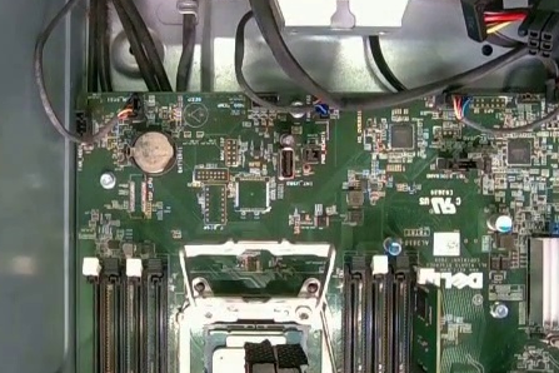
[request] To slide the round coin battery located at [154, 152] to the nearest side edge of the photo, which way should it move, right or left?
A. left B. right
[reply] A
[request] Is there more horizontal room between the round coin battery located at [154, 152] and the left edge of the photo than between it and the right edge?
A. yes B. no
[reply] B
